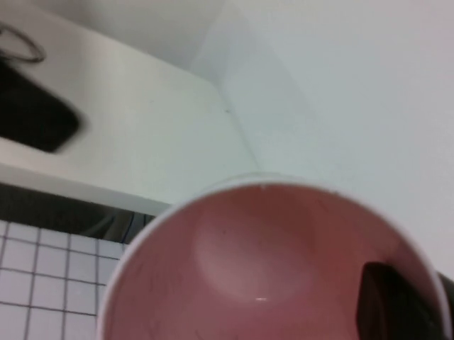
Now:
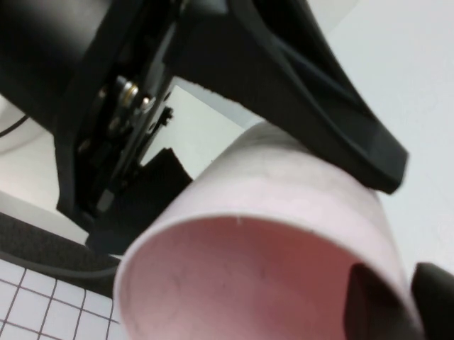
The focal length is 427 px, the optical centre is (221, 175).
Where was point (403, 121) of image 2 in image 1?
[323, 23]
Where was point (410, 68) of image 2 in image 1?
out of view
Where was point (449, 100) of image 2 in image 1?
out of view
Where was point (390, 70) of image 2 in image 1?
out of view
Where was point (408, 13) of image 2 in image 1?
out of view
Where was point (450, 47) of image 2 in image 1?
out of view
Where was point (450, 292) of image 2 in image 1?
on the gripper
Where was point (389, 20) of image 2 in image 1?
out of view
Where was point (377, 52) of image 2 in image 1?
out of view
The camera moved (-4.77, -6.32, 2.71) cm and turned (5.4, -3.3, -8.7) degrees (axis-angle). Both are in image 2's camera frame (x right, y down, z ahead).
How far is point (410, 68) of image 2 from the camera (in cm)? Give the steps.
Same point in image 1: out of view, so can't triangulate
Depth by eye ≈ 66.0 cm
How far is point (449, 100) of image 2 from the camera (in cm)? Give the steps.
Same point in image 1: out of view, so can't triangulate
Depth by eye ≈ 61.0 cm
